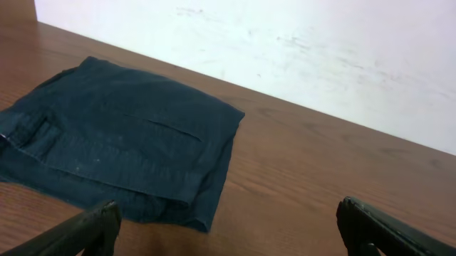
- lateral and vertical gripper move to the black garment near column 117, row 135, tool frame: left 13.1 cm, then down 5.5 cm
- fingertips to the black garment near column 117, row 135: 22.1 cm
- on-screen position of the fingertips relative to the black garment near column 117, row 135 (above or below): below
